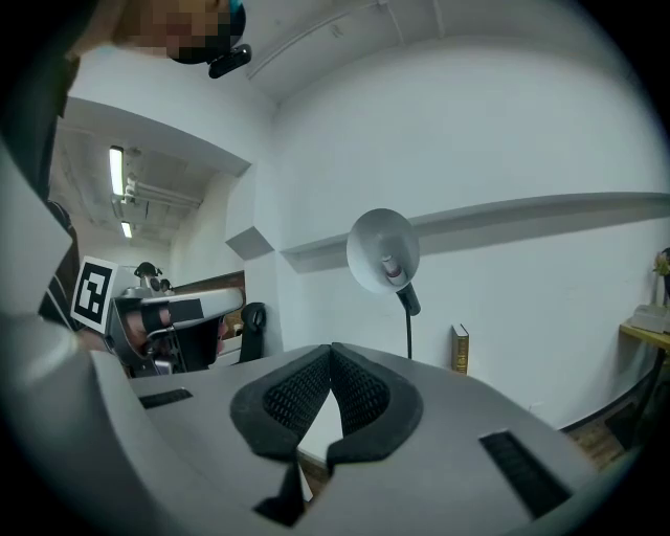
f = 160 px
Who's farther from the camera here, point (298, 295) or the shade @ (382, 248)?
=> Point (298, 295).
How far does the small book @ (461, 349) lie from the point of view of this shot?
=> 19.3 inches.
Could you work out the distance between the shade @ (382, 248) and point (311, 339)?
=> 36.2 inches.
